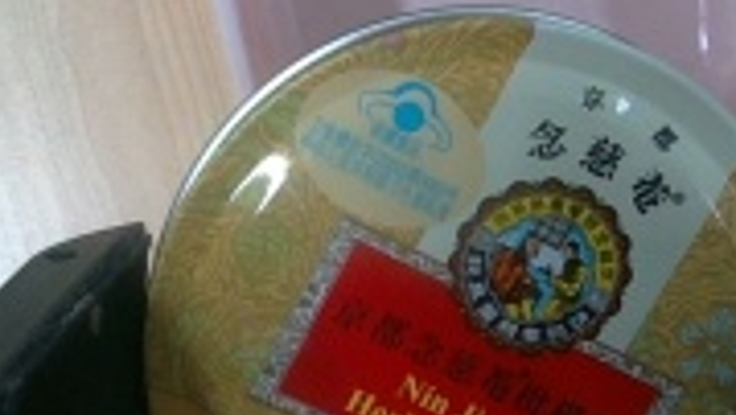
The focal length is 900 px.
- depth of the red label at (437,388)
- Roughly 3.3 in.
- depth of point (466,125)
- Roughly 3.2 in.
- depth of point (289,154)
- Roughly 3.2 in.
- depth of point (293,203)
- Roughly 3.3 in.
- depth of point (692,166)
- Roughly 3.2 in.
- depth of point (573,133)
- Roughly 3.2 in.
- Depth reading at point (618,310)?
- Roughly 3.3 in.
